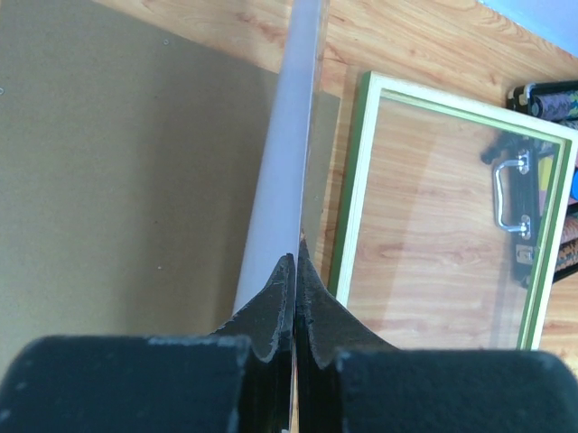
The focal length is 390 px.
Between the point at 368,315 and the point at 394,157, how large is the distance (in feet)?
0.640

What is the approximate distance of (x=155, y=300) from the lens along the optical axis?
1.143 ft

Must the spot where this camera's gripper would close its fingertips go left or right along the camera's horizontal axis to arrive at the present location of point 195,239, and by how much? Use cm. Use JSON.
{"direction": "left", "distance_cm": 8.9}

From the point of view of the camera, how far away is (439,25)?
0.484m

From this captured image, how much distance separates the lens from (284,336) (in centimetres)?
8.0

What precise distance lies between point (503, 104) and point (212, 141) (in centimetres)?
42.9

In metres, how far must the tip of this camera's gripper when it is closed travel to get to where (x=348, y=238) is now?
0.277

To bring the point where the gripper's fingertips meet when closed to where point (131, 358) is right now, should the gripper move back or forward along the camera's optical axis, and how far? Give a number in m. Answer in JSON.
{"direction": "back", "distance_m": 0.116}

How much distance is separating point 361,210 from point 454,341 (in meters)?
0.275

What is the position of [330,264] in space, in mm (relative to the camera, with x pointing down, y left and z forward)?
(54, -47, 438)

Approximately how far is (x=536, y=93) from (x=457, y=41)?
0.135 m

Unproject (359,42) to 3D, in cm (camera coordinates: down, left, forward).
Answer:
(-19.5, -8.0, 43.6)

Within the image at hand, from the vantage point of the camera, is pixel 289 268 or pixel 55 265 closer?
pixel 289 268

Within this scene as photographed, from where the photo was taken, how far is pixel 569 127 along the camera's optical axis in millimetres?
551

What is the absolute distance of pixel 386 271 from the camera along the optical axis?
482mm

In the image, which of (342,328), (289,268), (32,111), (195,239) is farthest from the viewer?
(195,239)

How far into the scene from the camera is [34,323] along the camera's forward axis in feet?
1.002

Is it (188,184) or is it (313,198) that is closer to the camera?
(188,184)

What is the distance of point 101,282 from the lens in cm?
32.7

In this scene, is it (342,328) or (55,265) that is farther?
(55,265)

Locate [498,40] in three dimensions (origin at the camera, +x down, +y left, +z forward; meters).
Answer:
(-0.245, -0.290, 0.531)

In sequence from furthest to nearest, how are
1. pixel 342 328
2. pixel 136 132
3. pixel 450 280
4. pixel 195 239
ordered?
pixel 450 280, pixel 195 239, pixel 136 132, pixel 342 328

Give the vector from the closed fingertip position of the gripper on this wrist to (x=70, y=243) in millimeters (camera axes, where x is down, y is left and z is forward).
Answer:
(3, 177, 167)

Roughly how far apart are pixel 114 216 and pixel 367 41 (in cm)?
32.6

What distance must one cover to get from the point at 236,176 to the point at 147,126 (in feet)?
0.296

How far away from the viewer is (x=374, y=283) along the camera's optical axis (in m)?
0.475

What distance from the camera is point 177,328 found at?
0.358 meters
